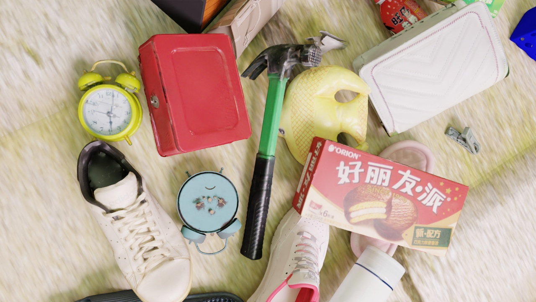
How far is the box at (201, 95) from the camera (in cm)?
53.7
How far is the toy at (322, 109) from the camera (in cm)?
59.3
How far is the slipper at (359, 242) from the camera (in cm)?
63.5
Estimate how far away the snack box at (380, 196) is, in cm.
56.5
